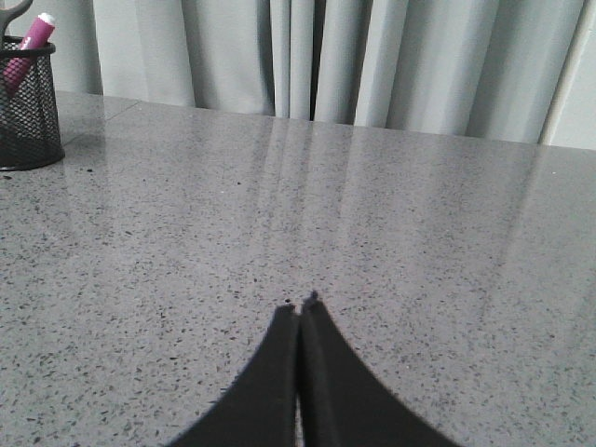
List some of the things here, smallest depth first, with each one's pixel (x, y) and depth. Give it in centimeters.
- black mesh pen holder: [29, 120]; 38.7 cm
- pink marker: [43, 26]; 39.1 cm

